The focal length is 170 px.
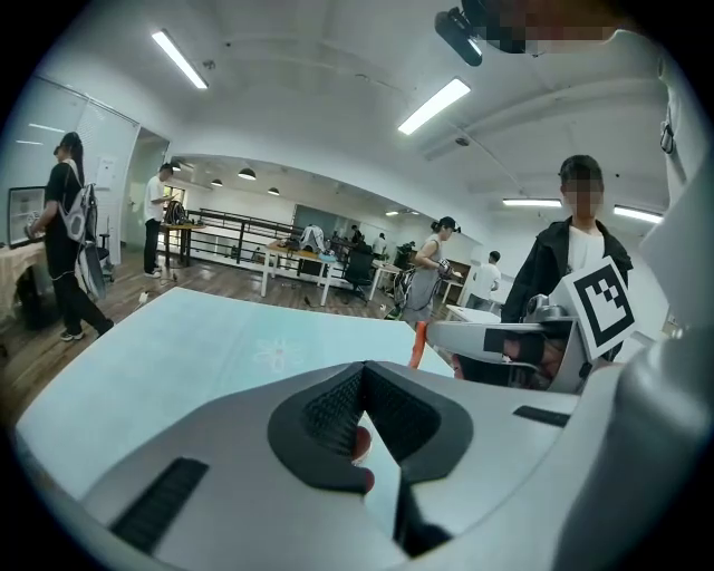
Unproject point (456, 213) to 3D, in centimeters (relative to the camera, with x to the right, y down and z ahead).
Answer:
(237.9, -167.0, 358.6)

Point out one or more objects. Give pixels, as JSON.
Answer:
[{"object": "shrimp", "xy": [417, 344]}]

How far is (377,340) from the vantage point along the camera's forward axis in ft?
2.202

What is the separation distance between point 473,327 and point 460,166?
4197 millimetres

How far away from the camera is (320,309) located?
2.299 meters

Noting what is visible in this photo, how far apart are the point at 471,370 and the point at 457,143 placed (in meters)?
2.711

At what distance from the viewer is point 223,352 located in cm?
36.7

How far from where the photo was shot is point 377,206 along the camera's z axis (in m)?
4.950

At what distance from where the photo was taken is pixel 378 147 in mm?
2719

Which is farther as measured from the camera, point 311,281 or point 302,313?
point 311,281

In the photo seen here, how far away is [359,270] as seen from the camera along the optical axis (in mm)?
3081

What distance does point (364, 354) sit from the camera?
567 millimetres

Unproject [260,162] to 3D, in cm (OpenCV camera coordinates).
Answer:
(-170.8, -208.8, 230.8)

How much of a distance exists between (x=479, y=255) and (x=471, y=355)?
5.283 meters

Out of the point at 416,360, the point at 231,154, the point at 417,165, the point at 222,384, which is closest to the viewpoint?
the point at 416,360

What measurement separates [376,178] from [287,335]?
3.256 m

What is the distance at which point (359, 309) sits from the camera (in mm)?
2690

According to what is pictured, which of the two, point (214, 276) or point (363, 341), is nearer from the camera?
point (363, 341)
